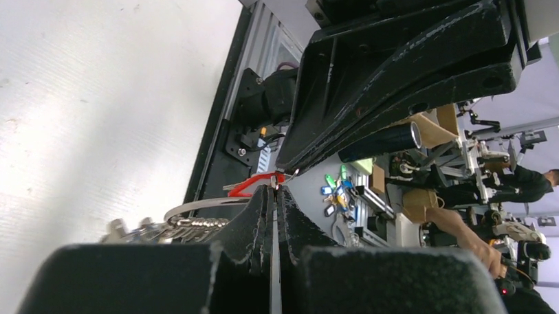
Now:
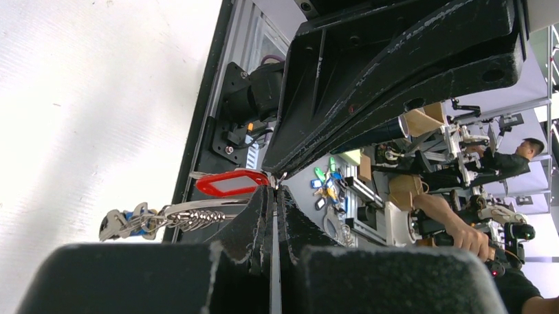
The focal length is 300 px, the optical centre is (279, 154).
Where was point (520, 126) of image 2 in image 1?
[543, 143]
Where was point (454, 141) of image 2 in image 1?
[472, 156]
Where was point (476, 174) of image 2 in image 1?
[494, 192]
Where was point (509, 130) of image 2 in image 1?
[531, 147]
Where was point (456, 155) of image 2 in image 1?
[473, 171]
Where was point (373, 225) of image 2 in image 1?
[382, 235]
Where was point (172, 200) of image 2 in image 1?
[185, 199]
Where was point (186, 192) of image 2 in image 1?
[199, 191]
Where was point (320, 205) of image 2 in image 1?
[329, 211]
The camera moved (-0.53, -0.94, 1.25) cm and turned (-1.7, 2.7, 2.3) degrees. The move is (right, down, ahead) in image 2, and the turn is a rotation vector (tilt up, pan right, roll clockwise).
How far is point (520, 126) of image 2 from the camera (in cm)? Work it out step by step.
Match in image 1: (543, 143)
Lens distortion: small
Without the rotation = (543, 143) rotated by (1.7, -2.7, -2.3) degrees = (519, 125)
Parallax in x = 519 - 520 = -1 px, too small to triangulate
Depth by eye ≈ 389.6 cm
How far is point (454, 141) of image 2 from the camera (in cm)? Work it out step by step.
Match in image 1: (472, 156)
Lens distortion: small
Without the rotation = (472, 156) rotated by (1.7, -2.7, -2.3) degrees = (452, 140)
Parallax in x = 452 - 454 = -2 px, too small to triangulate
Depth by eye ≈ 344.7 cm
